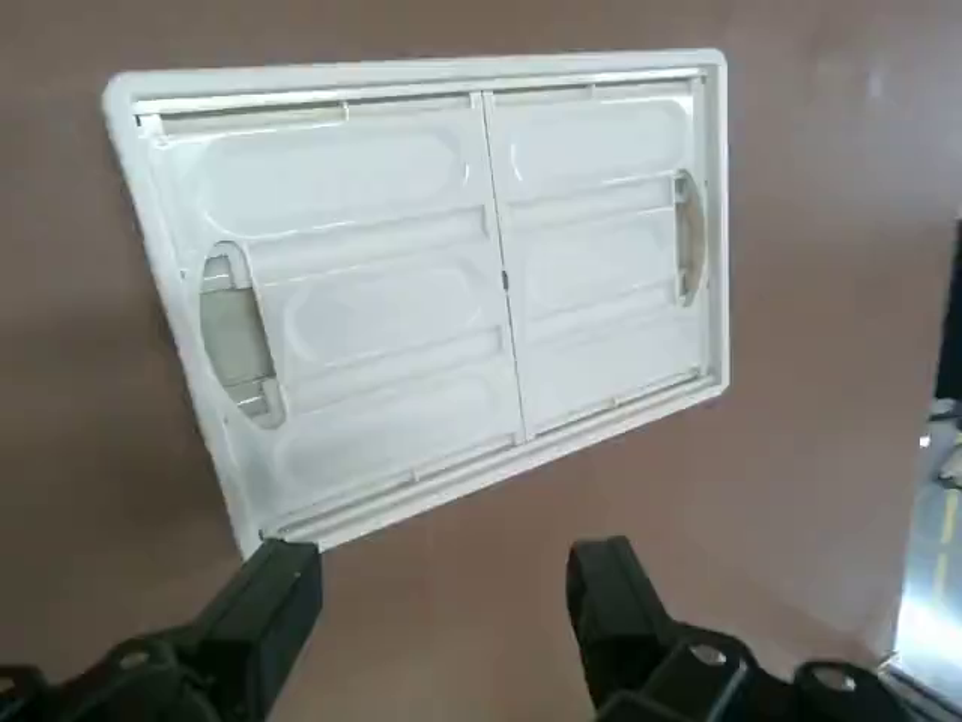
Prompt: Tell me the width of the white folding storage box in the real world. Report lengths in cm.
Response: 28 centimetres

